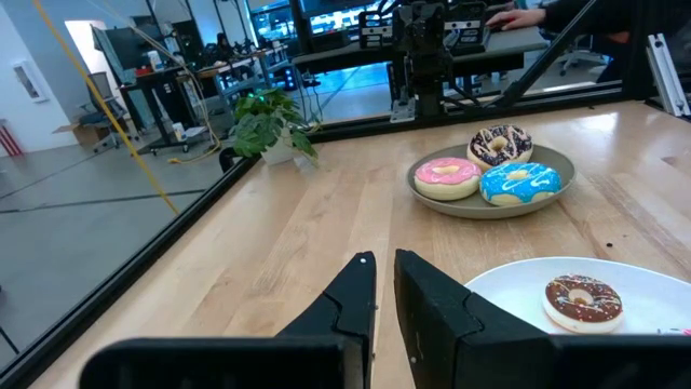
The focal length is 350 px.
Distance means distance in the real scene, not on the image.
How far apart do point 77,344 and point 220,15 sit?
4.723 metres

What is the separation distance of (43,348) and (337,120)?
0.658 metres

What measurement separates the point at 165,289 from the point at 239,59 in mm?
4265

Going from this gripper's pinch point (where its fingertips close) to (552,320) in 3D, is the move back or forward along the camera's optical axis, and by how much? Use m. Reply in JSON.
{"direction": "forward", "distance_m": 0.142}

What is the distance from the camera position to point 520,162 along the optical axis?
1.467ft

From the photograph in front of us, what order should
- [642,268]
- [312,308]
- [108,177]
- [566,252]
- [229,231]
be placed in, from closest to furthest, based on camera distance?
[312,308]
[642,268]
[566,252]
[229,231]
[108,177]

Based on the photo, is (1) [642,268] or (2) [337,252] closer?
(1) [642,268]

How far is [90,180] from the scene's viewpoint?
12.858ft

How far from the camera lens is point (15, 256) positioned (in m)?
2.542

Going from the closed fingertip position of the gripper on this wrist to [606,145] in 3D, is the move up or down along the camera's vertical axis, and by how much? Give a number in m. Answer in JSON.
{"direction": "up", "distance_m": 0.095}

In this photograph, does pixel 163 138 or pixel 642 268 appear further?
pixel 163 138

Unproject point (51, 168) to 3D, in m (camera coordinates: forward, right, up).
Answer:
(4.363, -3.750, 0.381)

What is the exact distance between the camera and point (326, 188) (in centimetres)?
55.3

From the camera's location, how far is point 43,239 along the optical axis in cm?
272.7

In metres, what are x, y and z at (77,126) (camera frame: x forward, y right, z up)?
(4.831, -3.789, 0.996)

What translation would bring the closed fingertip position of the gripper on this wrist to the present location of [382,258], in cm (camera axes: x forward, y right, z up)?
(25.8, 2.6, -4.4)

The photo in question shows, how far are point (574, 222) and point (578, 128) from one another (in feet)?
0.961

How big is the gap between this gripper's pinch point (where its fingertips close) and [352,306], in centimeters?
4.2

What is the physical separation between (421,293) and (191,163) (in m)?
3.975

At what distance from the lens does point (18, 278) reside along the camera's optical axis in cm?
225.3

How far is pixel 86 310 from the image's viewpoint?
0.367m

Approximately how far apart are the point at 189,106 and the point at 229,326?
428.6 cm

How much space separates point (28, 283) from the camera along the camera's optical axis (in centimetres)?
217.1

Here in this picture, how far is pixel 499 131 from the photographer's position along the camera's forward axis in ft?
1.622

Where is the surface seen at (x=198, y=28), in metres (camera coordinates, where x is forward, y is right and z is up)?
(4.062, -1.759, 1.986)

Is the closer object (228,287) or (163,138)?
(228,287)

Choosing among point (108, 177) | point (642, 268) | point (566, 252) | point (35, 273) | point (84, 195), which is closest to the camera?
point (642, 268)
